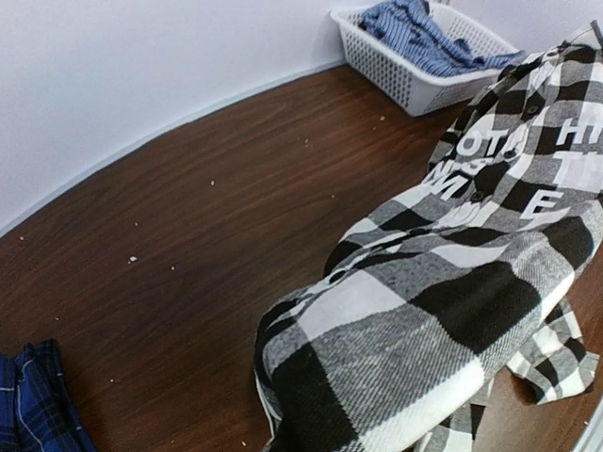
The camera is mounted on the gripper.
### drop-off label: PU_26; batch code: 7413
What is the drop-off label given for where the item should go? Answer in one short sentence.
The drop-off label is PU_26.

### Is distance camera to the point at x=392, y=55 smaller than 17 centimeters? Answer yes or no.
No.

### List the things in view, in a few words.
Checked shirt, white basket, blue striped cloth, dark blue checked cloth, brown surface, white wall

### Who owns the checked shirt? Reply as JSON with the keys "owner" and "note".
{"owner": null, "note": "The photo can't show who owns the shirt."}

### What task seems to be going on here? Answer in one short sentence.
Someone or something seems to be handling laundry, perhaps sorting clothes or putting them in a basket.

